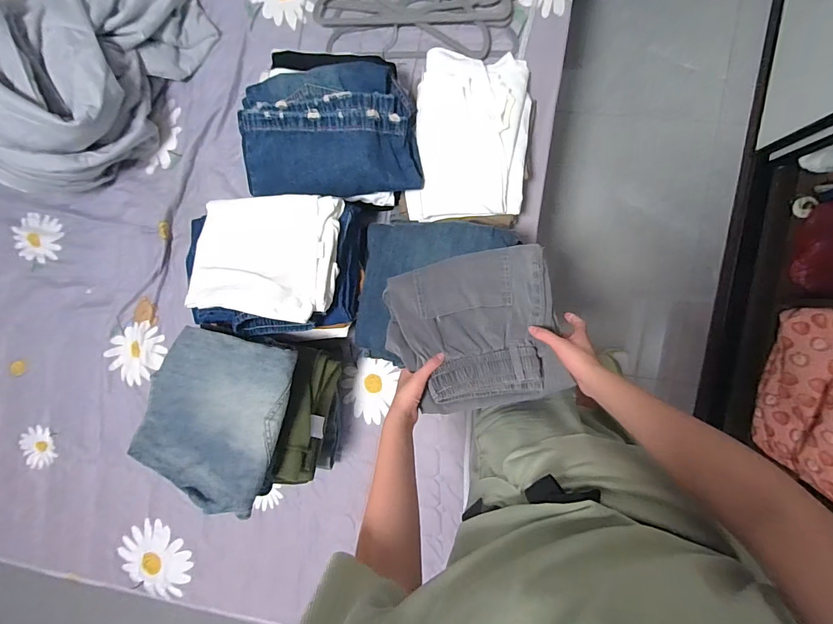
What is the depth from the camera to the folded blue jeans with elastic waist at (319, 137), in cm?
75.6
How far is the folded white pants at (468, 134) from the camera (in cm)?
76.4
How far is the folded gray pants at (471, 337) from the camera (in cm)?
61.8
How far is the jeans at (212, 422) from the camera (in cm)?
65.8
